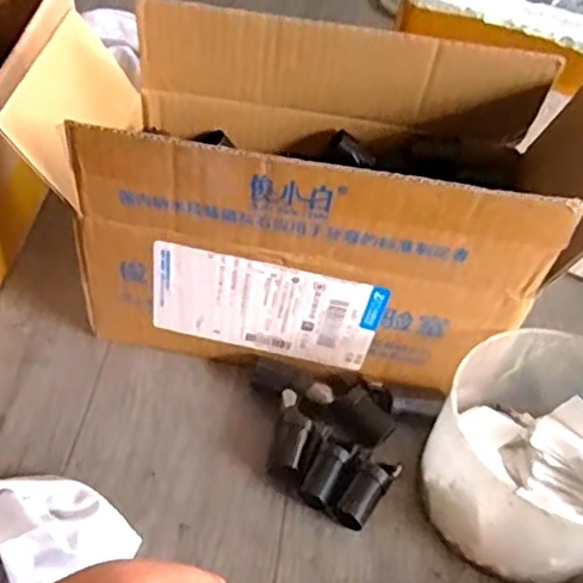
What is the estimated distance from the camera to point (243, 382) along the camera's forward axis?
444mm

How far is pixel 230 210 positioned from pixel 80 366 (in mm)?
156

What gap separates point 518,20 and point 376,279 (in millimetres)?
194

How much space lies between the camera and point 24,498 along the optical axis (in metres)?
0.358

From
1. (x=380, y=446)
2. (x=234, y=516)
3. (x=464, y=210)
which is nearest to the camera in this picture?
(x=464, y=210)

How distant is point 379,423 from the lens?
41.1cm

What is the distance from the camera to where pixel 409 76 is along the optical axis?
16.84 inches

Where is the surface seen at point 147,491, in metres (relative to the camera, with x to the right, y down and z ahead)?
(-0.080, 0.112, 0.385)

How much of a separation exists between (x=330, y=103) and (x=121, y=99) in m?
0.127

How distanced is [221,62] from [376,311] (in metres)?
0.177

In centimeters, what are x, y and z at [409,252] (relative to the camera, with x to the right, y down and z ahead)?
(5.7, -1.8, 35.9)

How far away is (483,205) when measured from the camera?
13.14 inches

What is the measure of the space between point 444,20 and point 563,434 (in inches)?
10.25

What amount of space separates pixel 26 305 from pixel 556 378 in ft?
1.094

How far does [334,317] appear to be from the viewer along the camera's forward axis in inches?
15.91

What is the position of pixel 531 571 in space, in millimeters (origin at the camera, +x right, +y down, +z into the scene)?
(122, 144, 366)

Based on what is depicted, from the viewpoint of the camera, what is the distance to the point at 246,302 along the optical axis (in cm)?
40.7

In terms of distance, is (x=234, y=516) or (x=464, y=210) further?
(x=234, y=516)

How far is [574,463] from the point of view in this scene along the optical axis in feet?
1.318

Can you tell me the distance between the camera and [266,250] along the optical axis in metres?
0.374

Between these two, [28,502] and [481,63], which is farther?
[481,63]

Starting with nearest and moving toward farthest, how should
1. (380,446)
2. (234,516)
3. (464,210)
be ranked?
(464,210) < (234,516) < (380,446)

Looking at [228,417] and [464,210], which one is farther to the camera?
[228,417]
